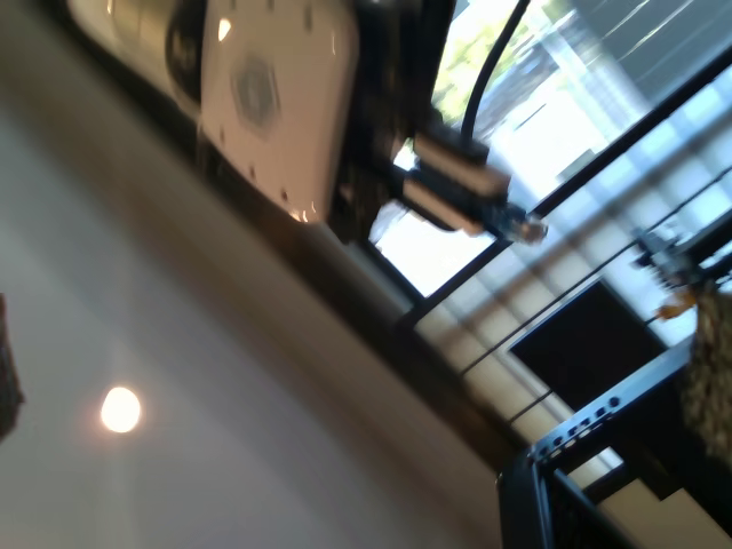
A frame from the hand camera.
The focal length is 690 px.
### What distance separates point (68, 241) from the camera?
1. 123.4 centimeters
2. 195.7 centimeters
2.

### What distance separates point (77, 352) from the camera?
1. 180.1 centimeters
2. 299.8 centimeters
1.

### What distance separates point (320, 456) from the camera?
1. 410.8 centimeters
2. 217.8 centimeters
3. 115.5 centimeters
2.

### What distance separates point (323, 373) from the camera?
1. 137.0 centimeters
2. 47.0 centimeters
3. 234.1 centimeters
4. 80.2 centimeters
3.

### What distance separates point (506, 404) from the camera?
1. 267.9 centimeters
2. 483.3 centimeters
1.

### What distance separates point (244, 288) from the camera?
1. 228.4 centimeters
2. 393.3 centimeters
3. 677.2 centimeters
1.

